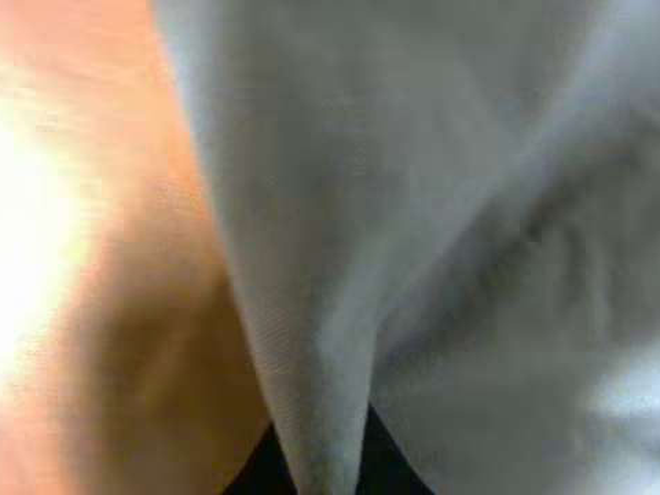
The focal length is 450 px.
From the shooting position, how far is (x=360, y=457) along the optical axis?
0.064 metres

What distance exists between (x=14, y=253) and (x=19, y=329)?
1.4cm

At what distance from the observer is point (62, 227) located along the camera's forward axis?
0.078m

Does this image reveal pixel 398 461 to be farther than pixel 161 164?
No

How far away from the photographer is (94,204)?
79 millimetres

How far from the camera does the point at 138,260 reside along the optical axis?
0.279 feet

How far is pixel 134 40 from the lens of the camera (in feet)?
0.250

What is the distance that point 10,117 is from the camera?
7.1 cm

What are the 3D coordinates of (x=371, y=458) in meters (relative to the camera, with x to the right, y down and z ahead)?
(0.006, 0.030, 0.064)

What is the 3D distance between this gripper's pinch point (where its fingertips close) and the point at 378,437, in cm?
2.8

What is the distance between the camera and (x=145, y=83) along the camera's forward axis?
0.257 ft

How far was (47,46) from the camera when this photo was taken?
71 mm

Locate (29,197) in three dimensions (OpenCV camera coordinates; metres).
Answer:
(-0.051, -0.009, 0.075)

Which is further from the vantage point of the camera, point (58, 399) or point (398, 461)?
point (58, 399)

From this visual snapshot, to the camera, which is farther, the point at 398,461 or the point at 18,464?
the point at 18,464

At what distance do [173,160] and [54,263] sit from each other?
0.028 metres

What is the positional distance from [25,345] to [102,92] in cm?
4.7

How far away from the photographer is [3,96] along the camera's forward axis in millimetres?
70

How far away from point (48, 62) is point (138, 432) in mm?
73

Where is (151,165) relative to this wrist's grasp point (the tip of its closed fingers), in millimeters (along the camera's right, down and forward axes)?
(-31, -49, -13)

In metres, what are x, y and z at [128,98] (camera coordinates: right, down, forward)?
(-0.036, -0.026, 0.078)

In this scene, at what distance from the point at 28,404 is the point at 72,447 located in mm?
13
